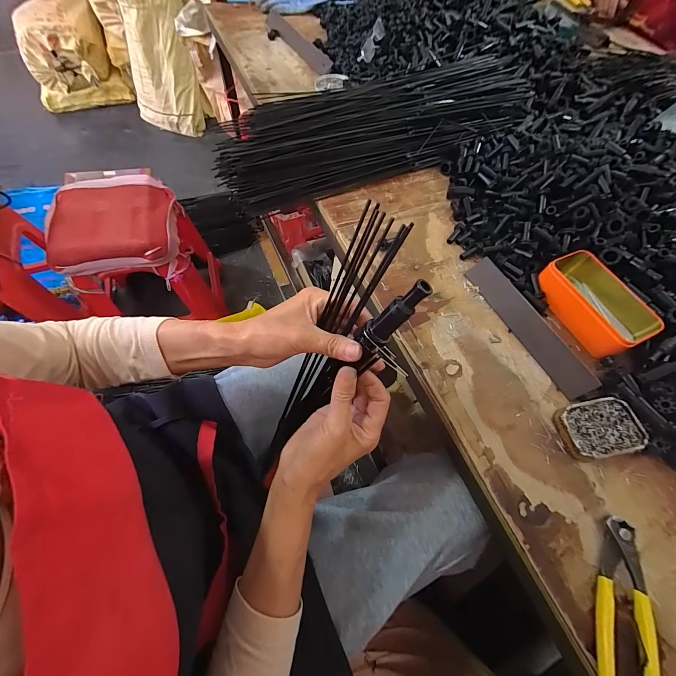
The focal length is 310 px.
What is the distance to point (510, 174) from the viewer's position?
0.501 metres

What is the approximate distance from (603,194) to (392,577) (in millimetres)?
583

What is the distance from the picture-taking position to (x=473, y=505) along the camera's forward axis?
0.377 metres

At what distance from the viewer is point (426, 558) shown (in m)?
0.355

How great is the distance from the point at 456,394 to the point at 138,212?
3.008ft

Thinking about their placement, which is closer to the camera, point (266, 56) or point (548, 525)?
point (548, 525)

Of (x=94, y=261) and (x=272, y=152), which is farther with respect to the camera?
(x=94, y=261)

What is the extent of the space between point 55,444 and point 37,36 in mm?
2285

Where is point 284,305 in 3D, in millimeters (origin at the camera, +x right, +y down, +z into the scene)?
(-51, -31, 292)

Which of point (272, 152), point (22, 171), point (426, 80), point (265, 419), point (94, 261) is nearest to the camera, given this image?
point (265, 419)

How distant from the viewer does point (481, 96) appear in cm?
57.5

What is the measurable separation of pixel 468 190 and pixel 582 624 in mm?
569

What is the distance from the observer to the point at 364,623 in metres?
0.346

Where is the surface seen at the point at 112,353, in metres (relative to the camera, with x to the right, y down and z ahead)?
(-0.244, 0.017, 0.335)

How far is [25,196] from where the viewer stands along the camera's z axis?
1.362m

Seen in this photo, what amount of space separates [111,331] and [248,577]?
287 mm

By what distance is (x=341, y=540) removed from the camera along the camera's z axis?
38.1cm

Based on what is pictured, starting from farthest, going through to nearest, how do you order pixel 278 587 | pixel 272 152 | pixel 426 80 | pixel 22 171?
pixel 22 171
pixel 426 80
pixel 272 152
pixel 278 587

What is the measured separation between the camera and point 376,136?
0.538 metres

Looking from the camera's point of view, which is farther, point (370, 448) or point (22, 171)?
point (22, 171)

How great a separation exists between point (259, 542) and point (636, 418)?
43.6 cm

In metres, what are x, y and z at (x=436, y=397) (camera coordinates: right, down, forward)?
(0.121, 0.073, 0.383)

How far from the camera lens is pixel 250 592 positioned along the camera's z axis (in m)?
0.282
